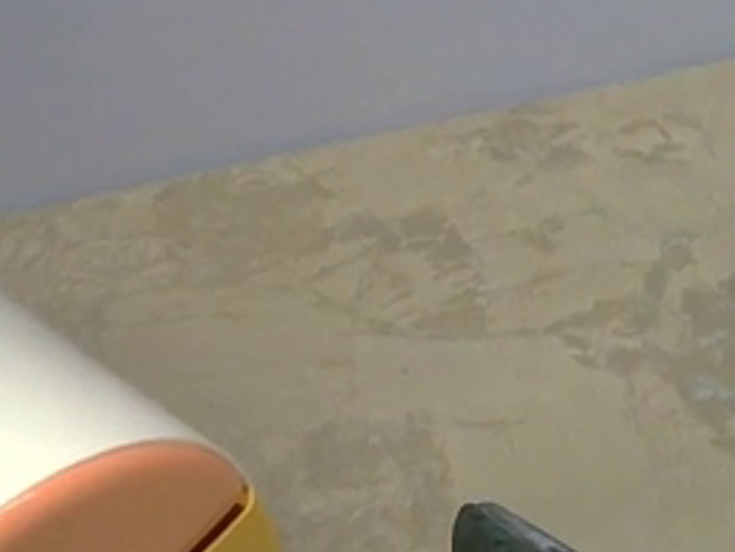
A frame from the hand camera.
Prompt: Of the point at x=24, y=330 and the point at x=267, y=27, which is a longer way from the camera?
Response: Seen from the camera, of the point at x=24, y=330 and the point at x=267, y=27 the further one is the point at x=267, y=27.

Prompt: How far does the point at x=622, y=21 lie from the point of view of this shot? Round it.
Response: Relative to the camera, the point at x=622, y=21 sits at a depth of 74 cm.

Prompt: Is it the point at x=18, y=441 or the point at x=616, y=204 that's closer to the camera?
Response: Of the point at x=616, y=204 and the point at x=18, y=441, the one nearer the lens is the point at x=18, y=441.

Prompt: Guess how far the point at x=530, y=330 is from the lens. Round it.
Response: The point at x=530, y=330 has a depth from the camera of 63 cm.

